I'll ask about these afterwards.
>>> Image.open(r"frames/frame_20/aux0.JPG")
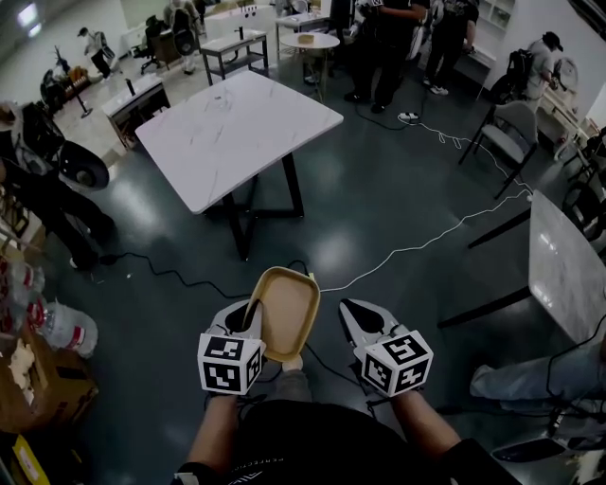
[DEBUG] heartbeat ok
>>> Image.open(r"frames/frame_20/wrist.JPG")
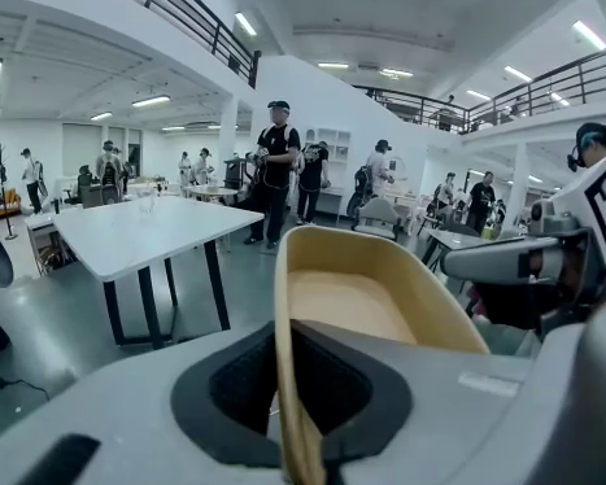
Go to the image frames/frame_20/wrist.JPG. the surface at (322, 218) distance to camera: 4.16 m
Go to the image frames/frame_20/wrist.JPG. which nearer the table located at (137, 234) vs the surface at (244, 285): The table located at (137, 234)
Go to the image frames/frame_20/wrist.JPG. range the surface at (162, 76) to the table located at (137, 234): 4.04 m
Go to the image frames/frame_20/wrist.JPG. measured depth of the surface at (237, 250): 2.15 m
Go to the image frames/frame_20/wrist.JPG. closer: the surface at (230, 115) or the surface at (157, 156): The surface at (230, 115)
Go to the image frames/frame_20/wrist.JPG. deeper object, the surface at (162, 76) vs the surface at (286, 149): The surface at (162, 76)
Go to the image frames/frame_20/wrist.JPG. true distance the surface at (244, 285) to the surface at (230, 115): 3.40 m
